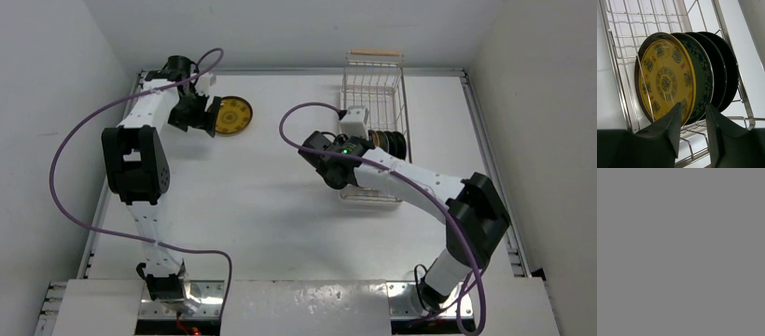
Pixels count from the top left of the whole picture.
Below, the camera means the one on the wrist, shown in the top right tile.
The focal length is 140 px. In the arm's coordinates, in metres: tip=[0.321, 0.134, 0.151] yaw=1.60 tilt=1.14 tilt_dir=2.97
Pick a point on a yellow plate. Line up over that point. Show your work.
Yellow plate: pixel (665, 82)
Spot straight below the gripper: (663, 113)
Error right in the image ≈ -0.017 m
Error up in the image ≈ 0.045 m
Image right, in the arm's axes = (cos(yaw), sin(yaw)) = (cos(1.60), sin(1.60)) = (-0.029, 1.000)
Image up, in the arm's axes = (-sin(yaw), cos(yaw)) = (-1.000, -0.029)
Move = error right * image right + error up * image up = -0.017 * (-0.029, 1.000) + 0.045 * (-1.000, -0.029) = (-0.045, -0.018) m
Goal = tip + move = (0.321, 0.134) + (-0.045, -0.018) = (0.276, 0.116) m
Distance to move = sqrt((-0.045)^2 + (-0.018)^2) = 0.048 m
Lined up before the move (within 0.02 m)? 0.048 >= 0.02, so no
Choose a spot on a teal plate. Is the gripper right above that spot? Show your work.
Teal plate: pixel (704, 78)
Spot straight below the gripper: (663, 113)
Error right in the image ≈ 0.029 m
Error up in the image ≈ 0.042 m
Image right, in the arm's axes = (cos(yaw), sin(yaw)) = (cos(1.60), sin(1.60)) = (-0.029, 1.000)
Image up, in the arm's axes = (-sin(yaw), cos(yaw)) = (-1.000, -0.029)
Move = error right * image right + error up * image up = 0.029 * (-0.029, 1.000) + 0.042 * (-1.000, -0.029) = (-0.043, 0.028) m
Goal = tip + move = (0.321, 0.134) + (-0.043, 0.028) = (0.278, 0.162) m
Distance to move = sqrt((-0.043)^2 + 0.028^2) = 0.051 m
Lined up (within 0.02 m)? 0.051 >= 0.02, so no
